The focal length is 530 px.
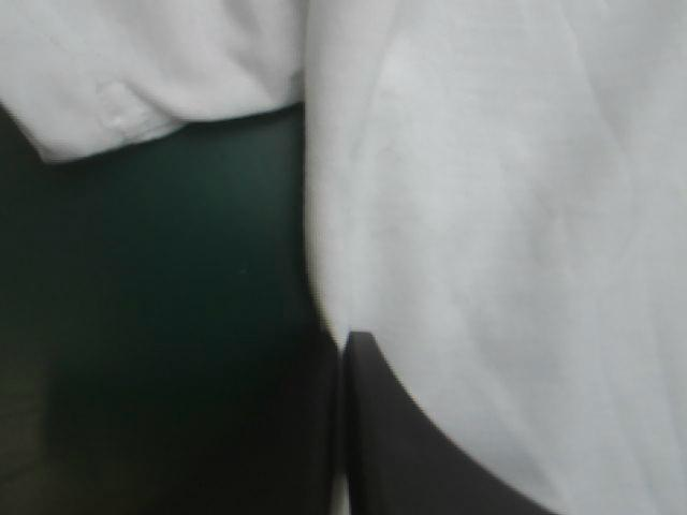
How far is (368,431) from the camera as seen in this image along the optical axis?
78 mm

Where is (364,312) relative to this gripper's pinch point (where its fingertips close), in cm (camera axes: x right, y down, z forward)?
(0.4, -1.3, 0.1)

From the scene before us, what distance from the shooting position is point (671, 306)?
13.3 cm

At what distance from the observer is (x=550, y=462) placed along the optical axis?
0.419 feet

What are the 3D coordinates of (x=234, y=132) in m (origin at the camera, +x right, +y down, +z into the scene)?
(-0.024, -0.022, 0.120)

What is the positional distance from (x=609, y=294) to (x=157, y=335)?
0.350 ft

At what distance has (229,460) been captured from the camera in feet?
0.229

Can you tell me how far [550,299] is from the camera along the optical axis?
127 millimetres

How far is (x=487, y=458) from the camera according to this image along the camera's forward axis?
0.126 m

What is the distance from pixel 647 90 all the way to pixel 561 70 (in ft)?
0.074

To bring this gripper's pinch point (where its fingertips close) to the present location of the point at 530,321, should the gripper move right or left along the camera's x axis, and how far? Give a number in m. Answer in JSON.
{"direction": "right", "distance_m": 0.044}

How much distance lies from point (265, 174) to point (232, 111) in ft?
0.051

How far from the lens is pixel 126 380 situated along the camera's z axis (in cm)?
11.6

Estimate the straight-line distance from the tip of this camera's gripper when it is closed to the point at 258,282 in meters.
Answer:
0.028

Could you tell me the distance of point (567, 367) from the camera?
0.128 meters

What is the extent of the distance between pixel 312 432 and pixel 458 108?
0.082 m

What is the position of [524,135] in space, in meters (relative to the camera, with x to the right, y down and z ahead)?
(0.045, -0.023, 0.128)

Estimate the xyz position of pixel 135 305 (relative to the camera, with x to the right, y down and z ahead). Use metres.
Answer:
(-0.044, 0.016, 0.116)

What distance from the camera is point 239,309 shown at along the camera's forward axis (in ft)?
0.392

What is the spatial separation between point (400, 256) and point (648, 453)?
0.079m

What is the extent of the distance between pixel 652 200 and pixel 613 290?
24 millimetres

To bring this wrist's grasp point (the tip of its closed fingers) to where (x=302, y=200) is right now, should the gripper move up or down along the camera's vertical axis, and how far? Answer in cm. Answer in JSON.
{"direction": "up", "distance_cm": 3.9}

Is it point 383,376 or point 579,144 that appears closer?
point 383,376
